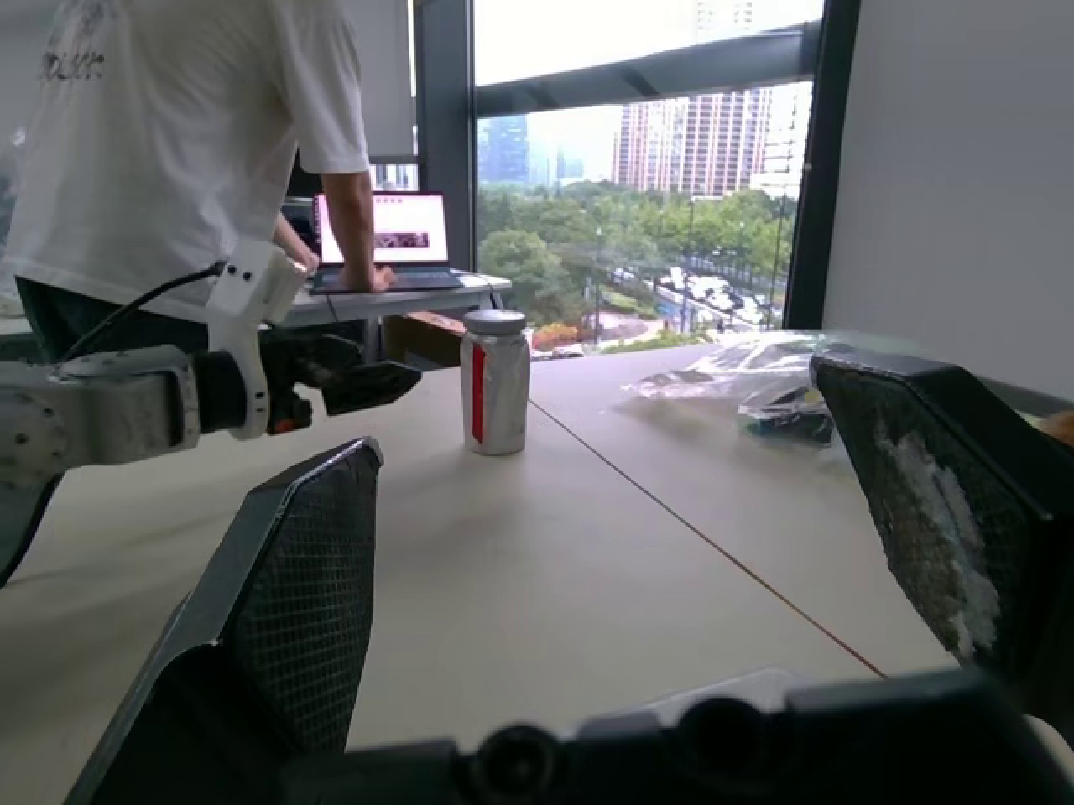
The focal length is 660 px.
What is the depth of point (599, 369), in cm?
75.4
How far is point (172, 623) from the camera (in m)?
0.064
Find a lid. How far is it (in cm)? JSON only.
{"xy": [487, 322], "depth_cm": 50.1}
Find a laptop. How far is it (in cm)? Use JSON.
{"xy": [408, 218], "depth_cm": 159.4}
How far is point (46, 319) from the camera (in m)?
0.944
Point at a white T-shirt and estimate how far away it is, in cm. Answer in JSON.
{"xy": [177, 108], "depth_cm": 90.1}
